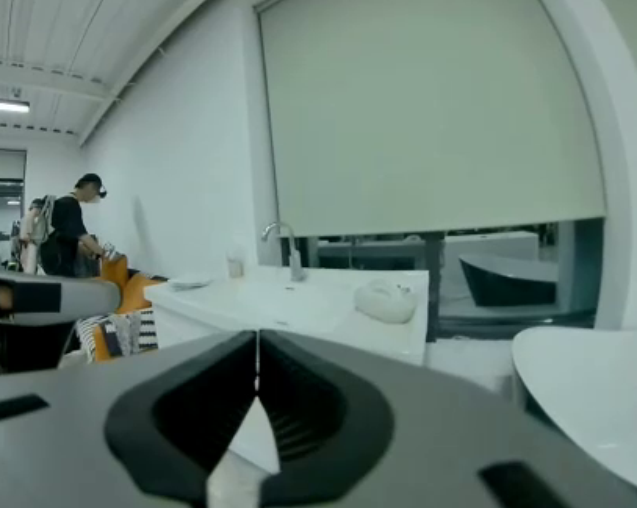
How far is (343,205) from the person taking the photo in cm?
112.9

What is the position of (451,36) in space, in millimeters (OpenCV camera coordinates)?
(663, -905, 753)

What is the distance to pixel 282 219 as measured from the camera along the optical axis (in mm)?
1283

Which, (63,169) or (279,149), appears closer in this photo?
(279,149)

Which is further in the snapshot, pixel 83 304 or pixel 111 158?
pixel 111 158

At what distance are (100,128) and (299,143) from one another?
3.178 meters

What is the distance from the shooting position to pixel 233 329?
24.59 inches

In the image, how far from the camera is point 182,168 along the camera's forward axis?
1.334m

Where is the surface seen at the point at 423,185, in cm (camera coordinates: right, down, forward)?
(45.3, -27.4, 96.8)

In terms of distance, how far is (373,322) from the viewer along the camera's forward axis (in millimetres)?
627

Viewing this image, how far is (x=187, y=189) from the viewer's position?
1344mm

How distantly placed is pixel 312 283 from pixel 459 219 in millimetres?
655

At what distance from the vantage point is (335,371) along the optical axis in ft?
0.239

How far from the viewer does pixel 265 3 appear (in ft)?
3.271

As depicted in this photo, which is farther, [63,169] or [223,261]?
[63,169]

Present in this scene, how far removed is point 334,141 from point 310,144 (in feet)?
0.428

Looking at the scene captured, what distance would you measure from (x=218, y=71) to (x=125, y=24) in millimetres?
1209
